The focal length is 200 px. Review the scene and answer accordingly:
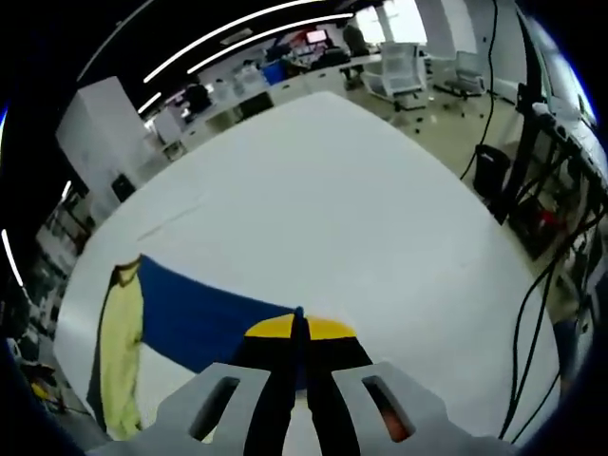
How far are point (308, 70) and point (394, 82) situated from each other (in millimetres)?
966

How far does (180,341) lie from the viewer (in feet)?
0.657

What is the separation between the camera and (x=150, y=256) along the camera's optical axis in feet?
1.205

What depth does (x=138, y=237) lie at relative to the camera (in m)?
0.470

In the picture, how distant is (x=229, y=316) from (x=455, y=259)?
25.4cm

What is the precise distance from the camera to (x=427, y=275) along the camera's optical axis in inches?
6.49

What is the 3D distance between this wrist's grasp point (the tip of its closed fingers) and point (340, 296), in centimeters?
6.5

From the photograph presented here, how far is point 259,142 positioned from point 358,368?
1.907 feet

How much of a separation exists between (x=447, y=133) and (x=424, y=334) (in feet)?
7.141

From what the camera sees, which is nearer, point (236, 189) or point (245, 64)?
point (236, 189)

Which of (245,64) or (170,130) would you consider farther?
(245,64)

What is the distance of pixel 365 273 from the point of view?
0.193 meters

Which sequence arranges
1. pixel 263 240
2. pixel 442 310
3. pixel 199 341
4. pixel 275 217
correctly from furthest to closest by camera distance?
1. pixel 275 217
2. pixel 263 240
3. pixel 199 341
4. pixel 442 310

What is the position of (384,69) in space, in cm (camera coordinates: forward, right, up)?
(125.3, 73.6, 139.8)

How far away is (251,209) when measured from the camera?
0.331m

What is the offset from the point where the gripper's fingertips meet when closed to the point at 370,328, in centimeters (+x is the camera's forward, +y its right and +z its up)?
(2.8, 5.1, -3.3)

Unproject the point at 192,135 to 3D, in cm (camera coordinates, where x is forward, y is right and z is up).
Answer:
(190.7, -124.6, 107.2)

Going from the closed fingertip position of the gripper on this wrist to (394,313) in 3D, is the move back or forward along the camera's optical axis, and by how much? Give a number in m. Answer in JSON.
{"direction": "forward", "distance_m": 0.028}

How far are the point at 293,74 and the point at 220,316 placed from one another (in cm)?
236.0

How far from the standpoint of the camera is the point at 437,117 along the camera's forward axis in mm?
1700

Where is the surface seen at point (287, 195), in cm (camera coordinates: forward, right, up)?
(32.2, -2.1, 5.3)

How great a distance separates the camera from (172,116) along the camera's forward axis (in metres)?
1.745

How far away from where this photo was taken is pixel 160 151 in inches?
78.64

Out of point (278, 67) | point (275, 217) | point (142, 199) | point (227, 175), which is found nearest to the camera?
point (275, 217)

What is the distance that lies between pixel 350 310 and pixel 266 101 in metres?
3.156

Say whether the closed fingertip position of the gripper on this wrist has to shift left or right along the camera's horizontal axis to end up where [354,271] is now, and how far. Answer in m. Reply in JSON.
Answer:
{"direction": "right", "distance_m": 0.044}

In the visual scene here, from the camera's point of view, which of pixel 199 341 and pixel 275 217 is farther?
pixel 275 217
